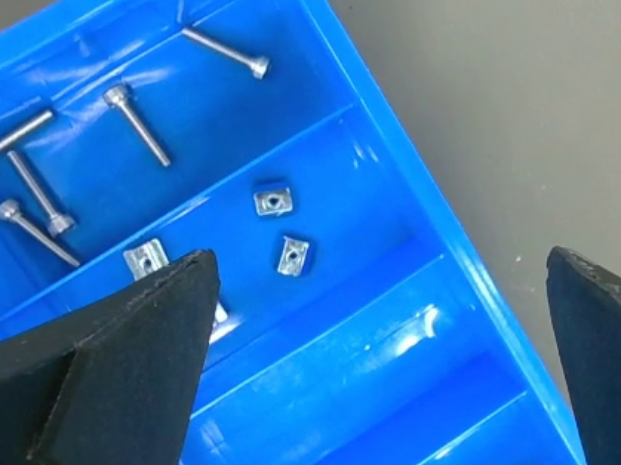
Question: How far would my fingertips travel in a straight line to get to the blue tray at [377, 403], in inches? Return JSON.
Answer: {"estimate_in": 8.3}

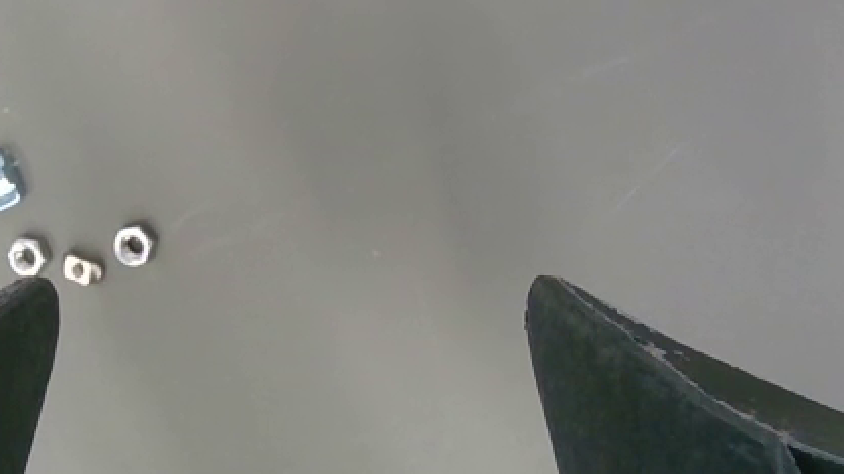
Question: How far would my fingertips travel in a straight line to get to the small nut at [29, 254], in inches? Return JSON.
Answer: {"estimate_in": 6.6}

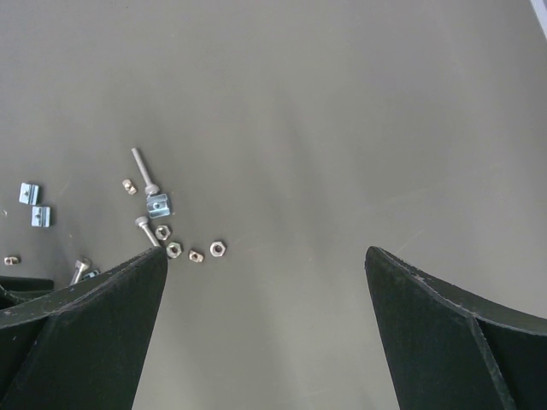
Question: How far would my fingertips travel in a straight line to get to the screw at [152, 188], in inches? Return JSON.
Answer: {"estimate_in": 7.7}

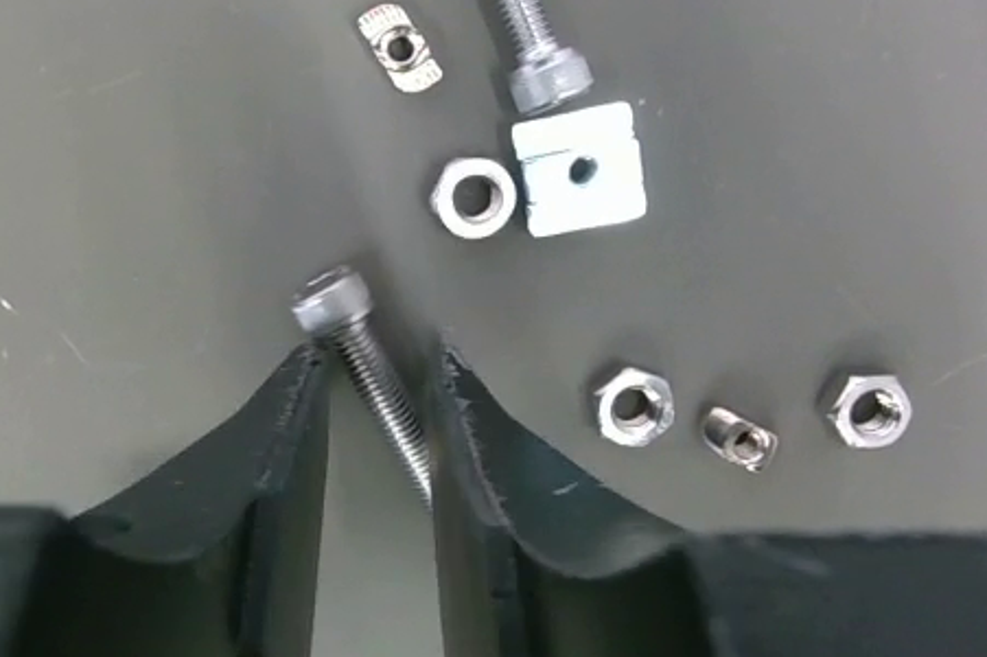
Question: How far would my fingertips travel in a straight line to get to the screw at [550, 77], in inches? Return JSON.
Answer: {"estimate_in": 2.2}

